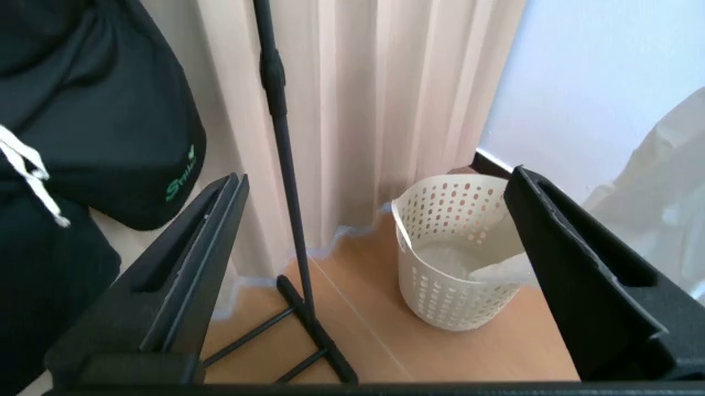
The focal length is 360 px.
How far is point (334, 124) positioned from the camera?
0.993 metres

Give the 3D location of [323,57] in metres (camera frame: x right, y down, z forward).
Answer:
(-0.063, -0.326, 0.832)

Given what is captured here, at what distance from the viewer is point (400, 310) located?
3.810ft

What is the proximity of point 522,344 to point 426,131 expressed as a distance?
2.459 ft

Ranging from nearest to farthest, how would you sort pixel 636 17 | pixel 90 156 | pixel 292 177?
pixel 90 156 < pixel 292 177 < pixel 636 17

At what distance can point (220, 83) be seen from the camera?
68.7 centimetres

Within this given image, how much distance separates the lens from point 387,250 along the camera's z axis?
132.3 cm

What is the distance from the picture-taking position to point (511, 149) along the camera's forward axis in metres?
1.378

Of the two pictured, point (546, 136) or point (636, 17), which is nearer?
point (636, 17)

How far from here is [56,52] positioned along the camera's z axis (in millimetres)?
401

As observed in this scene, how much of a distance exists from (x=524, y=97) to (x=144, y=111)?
3.865 feet

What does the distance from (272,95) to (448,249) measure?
3.101ft

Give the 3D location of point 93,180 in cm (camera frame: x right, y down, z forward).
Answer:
(-32.0, -2.2, 44.3)

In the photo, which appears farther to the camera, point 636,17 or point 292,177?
point 636,17

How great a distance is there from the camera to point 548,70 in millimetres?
1143

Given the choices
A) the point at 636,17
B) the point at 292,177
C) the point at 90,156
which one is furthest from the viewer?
the point at 636,17

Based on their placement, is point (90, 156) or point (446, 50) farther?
point (446, 50)

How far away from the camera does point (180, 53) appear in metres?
0.628

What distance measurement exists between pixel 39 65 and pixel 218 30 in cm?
31.5

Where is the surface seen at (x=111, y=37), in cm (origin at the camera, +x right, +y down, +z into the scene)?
(-31.7, -21.4, 47.4)

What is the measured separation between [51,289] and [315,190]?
72.5 centimetres

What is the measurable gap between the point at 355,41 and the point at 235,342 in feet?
2.977

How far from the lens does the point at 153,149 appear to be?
51.6 centimetres
